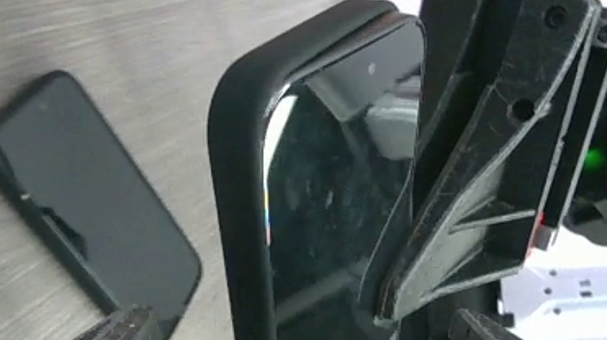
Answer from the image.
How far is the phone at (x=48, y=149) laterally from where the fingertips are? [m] left 0.126 metres
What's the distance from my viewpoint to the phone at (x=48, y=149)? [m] approx. 0.310 metres
